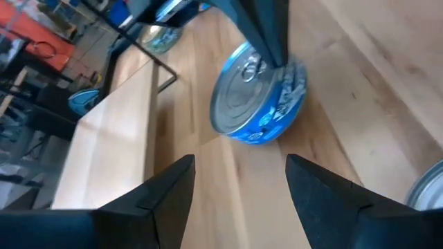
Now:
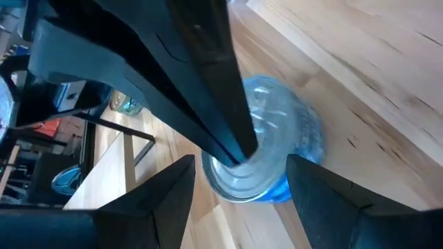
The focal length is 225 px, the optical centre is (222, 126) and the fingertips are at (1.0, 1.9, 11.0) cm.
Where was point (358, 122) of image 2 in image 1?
[365, 82]
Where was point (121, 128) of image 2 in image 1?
[152, 56]
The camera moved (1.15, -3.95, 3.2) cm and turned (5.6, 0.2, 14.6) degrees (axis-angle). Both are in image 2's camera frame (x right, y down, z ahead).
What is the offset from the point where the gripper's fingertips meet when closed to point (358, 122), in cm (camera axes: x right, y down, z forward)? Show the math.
Match in image 1: (365, 82)
Lens distortion: small
With the camera's turn undone = (365, 82) rotated by (-5.6, -0.2, -14.6) degrees = (348, 71)
Disparity in y = 71 − 122 = -51 px
Pixels from centre = 71 − 126 = -55 px
Depth = (focal length × move down − pixels from centre × move ahead) ÷ disparity = (225 × (-3.95) − (-55) × 3.2) ÷ (-51) = (-888.75 − (-176)) ÷ (-51) = -712.75 ÷ (-51) = 14.0 cm
Right of the camera = (x − centre x) × depth ÷ focal length = (358 − 222) × 14.0 ÷ 225 = 8.5 cm
Down from the camera = (y − centre y) × depth ÷ focal length = (122 − 126) × 14.0 ÷ 225 = -0.2 cm
From the fingertips = (right, down, depth) − fingertips = (8.5, -0.2, 14.0) − (1.0, 1.9, 11.0) = (7.5, -2.1, 3.0) cm
Is that point where the fingertips would close? no
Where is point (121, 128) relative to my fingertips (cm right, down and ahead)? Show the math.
Match in image 1: (152, 56)
Lens distortion: small
With the camera's turn undone = (152, 56) rotated by (-5.6, -0.2, -14.6) degrees = (140, 99)
Disparity in y = 99 − 128 = -29 px
Pixels from centre = 99 − 126 = -27 px
Depth = (focal length × move down − pixels from centre × move ahead) ÷ disparity = (225 × (-3.95) − (-27) × 3.2) ÷ (-29) = (-888.75 − (-86.4)) ÷ (-29) = -802.35 ÷ (-29) = 27.7 cm
Right of the camera = (x − centre x) × depth ÷ focal length = (121 − 222) × 27.7 ÷ 225 = -12.4 cm
Down from the camera = (y − centre y) × depth ÷ focal length = (128 − 126) × 27.7 ÷ 225 = 0.2 cm
From the fingertips = (right, down, depth) − fingertips = (-12.4, 0.2, 27.7) − (1.0, 1.9, 11.0) = (-13.4, -1.7, 16.7) cm
Is that point where the fingertips would close? no
